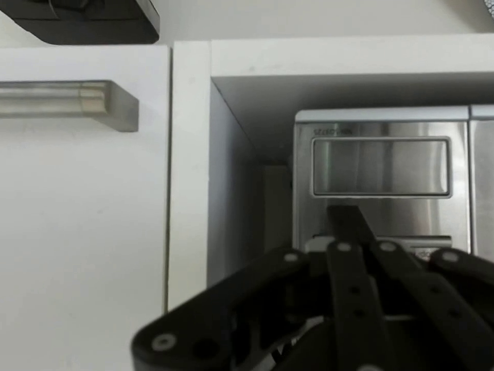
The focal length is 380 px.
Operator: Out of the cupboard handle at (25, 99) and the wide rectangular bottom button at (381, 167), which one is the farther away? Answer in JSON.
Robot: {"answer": "wide rectangular bottom button"}
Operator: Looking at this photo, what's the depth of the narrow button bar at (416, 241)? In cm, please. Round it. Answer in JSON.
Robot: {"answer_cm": 19}
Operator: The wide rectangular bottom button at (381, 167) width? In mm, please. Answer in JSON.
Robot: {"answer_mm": 31}
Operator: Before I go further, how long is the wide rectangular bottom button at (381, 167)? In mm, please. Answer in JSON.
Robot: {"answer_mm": 69}
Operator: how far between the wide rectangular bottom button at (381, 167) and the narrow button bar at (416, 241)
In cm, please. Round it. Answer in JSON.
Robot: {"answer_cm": 4}
